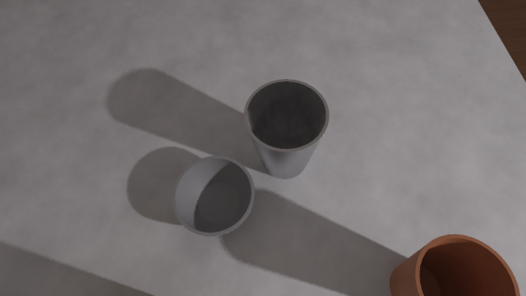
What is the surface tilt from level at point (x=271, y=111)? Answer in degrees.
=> 83°
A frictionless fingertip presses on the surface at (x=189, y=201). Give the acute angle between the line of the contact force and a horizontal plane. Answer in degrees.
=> 32°
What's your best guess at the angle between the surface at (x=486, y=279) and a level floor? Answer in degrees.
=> 83°
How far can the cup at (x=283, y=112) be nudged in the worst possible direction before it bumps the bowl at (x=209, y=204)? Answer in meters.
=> 0.020 m
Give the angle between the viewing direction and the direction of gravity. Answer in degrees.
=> 26°
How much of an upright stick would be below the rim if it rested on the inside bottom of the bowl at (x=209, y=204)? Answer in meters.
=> 0.034 m
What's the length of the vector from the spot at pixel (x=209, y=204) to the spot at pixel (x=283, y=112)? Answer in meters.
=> 0.138 m
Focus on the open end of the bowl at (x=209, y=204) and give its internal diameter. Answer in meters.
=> 0.082 m
